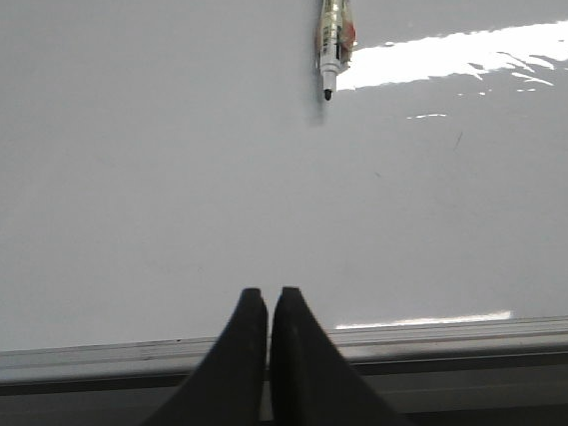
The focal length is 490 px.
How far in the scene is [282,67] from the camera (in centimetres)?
37.8

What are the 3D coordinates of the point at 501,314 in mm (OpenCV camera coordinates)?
(137, 64, 322)

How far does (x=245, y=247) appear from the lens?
336 mm

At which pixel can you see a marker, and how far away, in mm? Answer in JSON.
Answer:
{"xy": [331, 34], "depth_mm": 356}

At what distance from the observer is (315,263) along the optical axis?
0.332m

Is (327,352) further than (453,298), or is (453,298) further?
(453,298)

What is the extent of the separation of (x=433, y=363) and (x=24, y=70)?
0.369 metres

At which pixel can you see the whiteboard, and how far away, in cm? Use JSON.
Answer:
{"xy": [101, 164], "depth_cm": 35.7}

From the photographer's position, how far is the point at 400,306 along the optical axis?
324 mm

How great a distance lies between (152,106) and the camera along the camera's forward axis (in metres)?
0.371

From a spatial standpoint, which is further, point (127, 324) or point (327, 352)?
point (127, 324)

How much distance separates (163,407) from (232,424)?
0.43 inches

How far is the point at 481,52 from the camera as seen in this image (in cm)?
37.6

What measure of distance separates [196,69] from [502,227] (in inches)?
9.88

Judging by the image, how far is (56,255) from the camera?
337 mm

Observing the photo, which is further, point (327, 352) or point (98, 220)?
point (98, 220)

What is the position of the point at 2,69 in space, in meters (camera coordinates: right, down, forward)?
(-0.224, -0.115, 0.384)

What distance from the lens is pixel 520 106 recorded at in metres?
0.362

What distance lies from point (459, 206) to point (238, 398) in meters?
0.299

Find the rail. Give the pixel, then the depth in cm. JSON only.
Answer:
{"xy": [449, 336], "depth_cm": 31.7}
